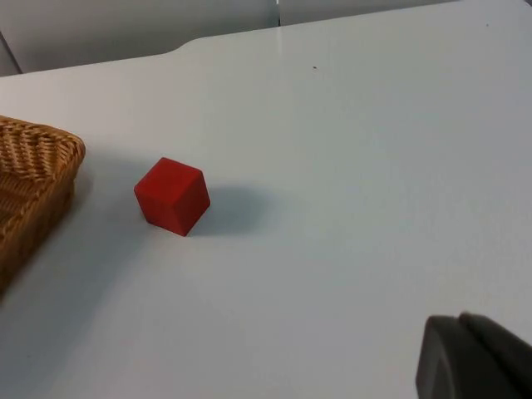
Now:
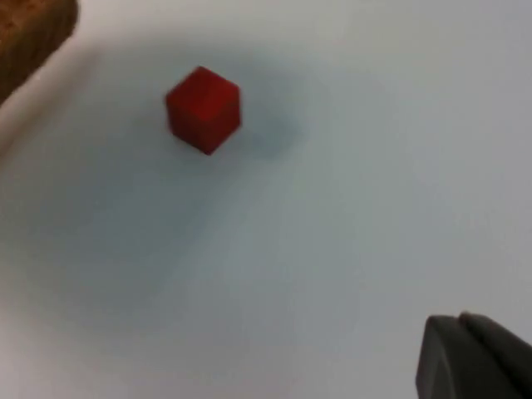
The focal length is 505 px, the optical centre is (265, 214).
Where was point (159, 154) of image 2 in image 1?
[136, 242]
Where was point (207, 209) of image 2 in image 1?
[187, 286]
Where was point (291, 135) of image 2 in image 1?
[257, 206]
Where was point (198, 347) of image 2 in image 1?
out of view
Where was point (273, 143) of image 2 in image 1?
[241, 216]
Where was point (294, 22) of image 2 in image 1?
[248, 106]
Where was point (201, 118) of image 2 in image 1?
[171, 203]
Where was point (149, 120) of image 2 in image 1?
[124, 213]
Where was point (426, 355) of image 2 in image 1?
on the gripper
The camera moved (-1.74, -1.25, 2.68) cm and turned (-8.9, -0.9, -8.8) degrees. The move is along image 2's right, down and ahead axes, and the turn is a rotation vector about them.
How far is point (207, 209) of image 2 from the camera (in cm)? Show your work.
Match in image 1: (187, 286)
Lens distortion: small
Without the rotation = (187, 286) rotated by (8.9, 0.9, 8.8) degrees = (192, 195)
Parallax in x = 192 − 207 = -15 px
Pixels from centre = 192 − 265 = -73 px
Depth = (focal length × move right − pixels from centre × move ahead) / parallax = (505 × (-1.74) − (-73) × 2.68) / (-15) = (-878.7 − (-195.64)) / (-15) = -683.06 / (-15) = 45.5 cm
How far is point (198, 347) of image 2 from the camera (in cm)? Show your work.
Match in image 1: out of view, so can't triangulate
Depth by eye ≈ 37.6 cm
